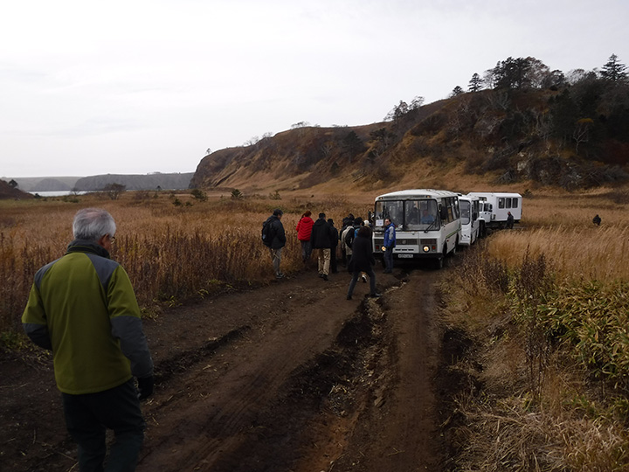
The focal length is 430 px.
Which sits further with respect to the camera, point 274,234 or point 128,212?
point 128,212

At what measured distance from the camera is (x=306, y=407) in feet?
16.6

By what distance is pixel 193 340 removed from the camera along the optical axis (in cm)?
677

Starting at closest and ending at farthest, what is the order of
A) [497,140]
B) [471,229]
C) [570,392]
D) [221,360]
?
[570,392]
[221,360]
[471,229]
[497,140]

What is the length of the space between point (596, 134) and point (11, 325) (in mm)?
74592

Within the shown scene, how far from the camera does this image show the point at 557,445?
344cm

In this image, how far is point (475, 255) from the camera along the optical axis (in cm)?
1080

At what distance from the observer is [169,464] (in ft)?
12.5

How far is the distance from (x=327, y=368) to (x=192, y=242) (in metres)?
6.45

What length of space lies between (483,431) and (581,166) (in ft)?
218

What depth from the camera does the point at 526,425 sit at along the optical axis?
3.69 metres

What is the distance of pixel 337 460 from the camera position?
4078 millimetres

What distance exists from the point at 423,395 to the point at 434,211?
9.69 metres

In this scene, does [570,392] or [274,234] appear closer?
[570,392]

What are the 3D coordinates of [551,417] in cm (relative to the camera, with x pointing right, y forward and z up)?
(205, 374, -156)

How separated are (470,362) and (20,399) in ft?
17.9

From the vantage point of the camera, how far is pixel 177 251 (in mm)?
10078

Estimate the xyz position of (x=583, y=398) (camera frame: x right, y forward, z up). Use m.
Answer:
(2.46, 3.97, -1.48)

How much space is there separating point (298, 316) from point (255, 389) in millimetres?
3109

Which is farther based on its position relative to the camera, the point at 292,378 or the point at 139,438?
the point at 292,378

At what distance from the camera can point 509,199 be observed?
103ft

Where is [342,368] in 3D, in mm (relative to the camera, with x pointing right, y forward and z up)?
(406, 6211, -1894)

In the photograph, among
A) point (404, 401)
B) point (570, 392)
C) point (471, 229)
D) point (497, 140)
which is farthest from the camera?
point (497, 140)
